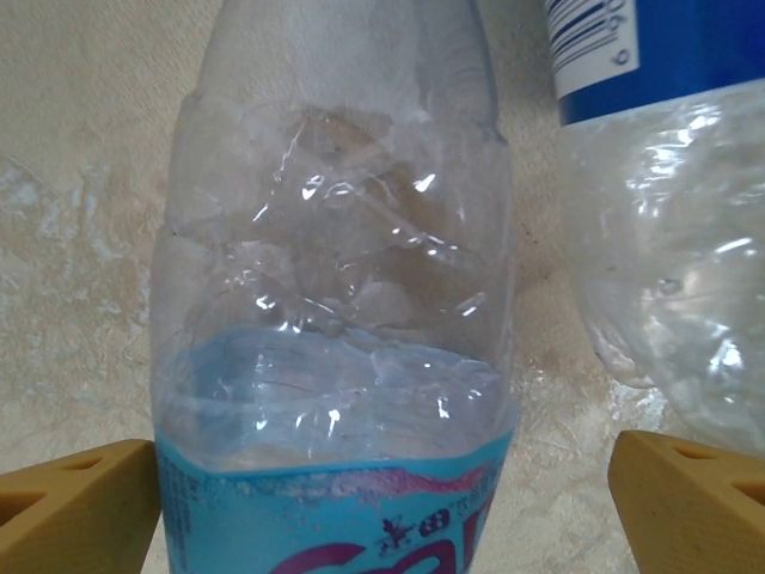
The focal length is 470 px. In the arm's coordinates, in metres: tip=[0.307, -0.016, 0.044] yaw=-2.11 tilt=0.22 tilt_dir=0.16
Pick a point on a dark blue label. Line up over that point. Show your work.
Dark blue label: at (705, 46)
Spot straight below the gripper: (381, 454)
Gap right in the picture ≈ 0.036 m
Gap up in the picture ≈ 0.070 m
Picture right, in the arm's axes = (cos(yaw), sin(yaw)) = (cos(-2.11), sin(-2.11)) = (-0.513, -0.858)
Picture up, in the arm's axes = (-sin(yaw), cos(yaw)) = (0.858, -0.513)
Move = gap right × picture right + gap up × picture up = 0.036 × (-0.513, -0.858) + 0.070 × (0.858, -0.513) = (0.042, -0.067) m
Goal = tip + move = (0.307, -0.016) + (0.042, -0.067) = (0.349, -0.083) m
Distance to move = √(0.042² + (-0.067)²) = 0.079 m
Lined up before the move (within 0.02 m)? 0.079 ≥ 0.02, so no
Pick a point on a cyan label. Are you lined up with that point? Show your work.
Cyan label: at (323, 508)
Spot straight below the gripper: (381, 454)
Gap right in the picture ≈ -0.005 m
Gap up in the picture ≈ 0.009 m (as if seen from straight overhead; perspective puts the point's pixel below the landing spot)
Picture right, in the arm's axes = (cos(yaw), sin(yaw)) = (cos(-2.11), sin(-2.11)) = (-0.513, -0.858)
Picture up, in the arm's axes = (-sin(yaw), cos(yaw)) = (0.858, -0.513)
Move = gap right × picture right + gap up × picture up = -0.005 × (-0.513, -0.858) + 0.009 × (0.858, -0.513) = (0.010, 0.000) m
Goal = tip + move = (0.307, -0.016) + (0.010, 0.000) = (0.317, -0.016) m
Distance to move = √(0.010² + 0.000²) = 0.010 m
Lined up (within 0.02 m)? 0.010 < 0.02, so yes
